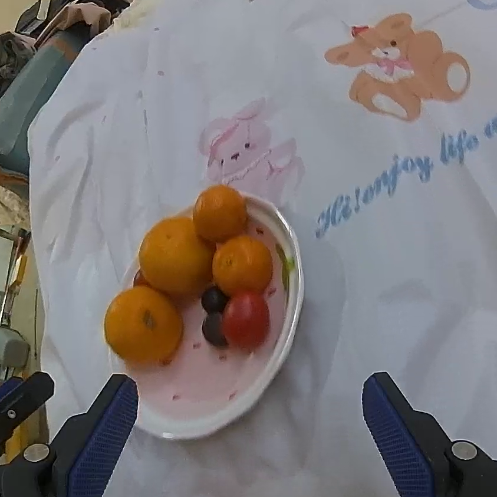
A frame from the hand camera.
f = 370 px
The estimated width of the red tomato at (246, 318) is 0.031 m.
